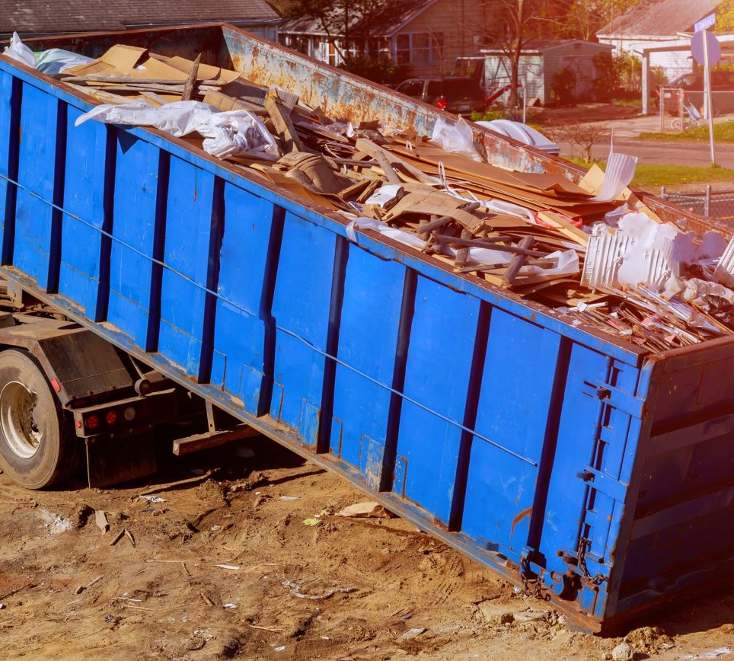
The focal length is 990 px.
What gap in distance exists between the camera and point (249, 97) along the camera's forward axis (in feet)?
25.6

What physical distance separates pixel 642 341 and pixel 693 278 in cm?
93

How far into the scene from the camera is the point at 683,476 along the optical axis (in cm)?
492

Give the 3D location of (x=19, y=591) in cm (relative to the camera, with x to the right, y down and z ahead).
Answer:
(-205, 154, 586)

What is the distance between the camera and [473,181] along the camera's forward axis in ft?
22.6

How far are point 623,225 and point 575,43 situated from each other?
39.7 m

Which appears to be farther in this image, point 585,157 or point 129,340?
point 585,157

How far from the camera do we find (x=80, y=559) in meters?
6.27

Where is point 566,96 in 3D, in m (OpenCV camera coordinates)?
(8.41, -9.89, 42.02)

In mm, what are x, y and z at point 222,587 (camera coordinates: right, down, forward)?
(-845, 1504, 5809)

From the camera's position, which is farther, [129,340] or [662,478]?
[129,340]

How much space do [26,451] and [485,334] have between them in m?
4.08

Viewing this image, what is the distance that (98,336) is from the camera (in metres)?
7.24

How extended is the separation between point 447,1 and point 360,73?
7.63 metres

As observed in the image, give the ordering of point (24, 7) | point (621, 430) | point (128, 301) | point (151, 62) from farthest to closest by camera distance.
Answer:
point (24, 7) → point (151, 62) → point (128, 301) → point (621, 430)

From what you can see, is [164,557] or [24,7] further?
[24,7]

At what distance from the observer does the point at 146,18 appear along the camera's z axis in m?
25.6

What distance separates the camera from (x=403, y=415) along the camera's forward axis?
17.9 feet

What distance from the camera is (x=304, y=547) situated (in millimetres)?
6334

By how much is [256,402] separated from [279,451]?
5.95 feet

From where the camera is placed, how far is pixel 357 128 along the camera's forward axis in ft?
26.3

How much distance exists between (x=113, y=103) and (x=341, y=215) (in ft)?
8.82

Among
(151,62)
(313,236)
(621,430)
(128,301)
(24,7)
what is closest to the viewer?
(621,430)
